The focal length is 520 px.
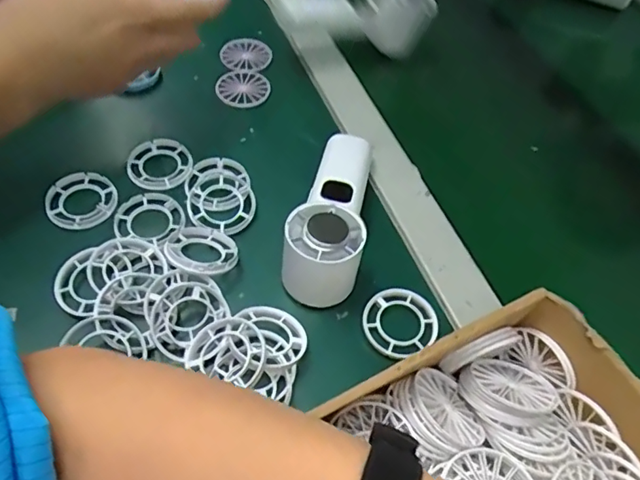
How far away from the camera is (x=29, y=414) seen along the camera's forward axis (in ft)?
0.57

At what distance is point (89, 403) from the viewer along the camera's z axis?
20.7 cm

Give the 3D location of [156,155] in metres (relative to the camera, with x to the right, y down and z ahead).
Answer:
(-0.139, -0.072, 0.443)

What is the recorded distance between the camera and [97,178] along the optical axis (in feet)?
1.36

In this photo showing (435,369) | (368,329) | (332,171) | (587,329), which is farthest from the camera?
(332,171)

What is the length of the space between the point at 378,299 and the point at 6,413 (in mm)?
250

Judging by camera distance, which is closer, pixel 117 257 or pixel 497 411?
pixel 497 411

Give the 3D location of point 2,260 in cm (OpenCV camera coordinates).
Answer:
(-23.6, 1.5, 38.6)

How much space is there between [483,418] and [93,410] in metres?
0.21

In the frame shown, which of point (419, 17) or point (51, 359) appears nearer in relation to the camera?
point (51, 359)

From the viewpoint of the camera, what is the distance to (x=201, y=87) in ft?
1.69

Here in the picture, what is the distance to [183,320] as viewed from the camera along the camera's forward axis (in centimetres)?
34.8

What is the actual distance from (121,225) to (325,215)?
0.539 ft

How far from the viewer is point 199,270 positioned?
0.35 m

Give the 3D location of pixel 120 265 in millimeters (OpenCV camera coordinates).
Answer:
(-142, 18, 370)

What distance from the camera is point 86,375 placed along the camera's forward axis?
0.22m

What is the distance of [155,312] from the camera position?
34.6 cm

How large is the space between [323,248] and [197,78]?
0.851ft

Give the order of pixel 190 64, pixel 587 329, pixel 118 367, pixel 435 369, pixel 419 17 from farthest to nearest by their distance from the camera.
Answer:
pixel 419 17, pixel 190 64, pixel 435 369, pixel 587 329, pixel 118 367

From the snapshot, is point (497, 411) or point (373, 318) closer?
point (497, 411)

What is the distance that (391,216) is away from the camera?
419mm

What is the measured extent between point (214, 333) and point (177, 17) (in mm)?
254

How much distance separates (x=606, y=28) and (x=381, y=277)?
0.55m
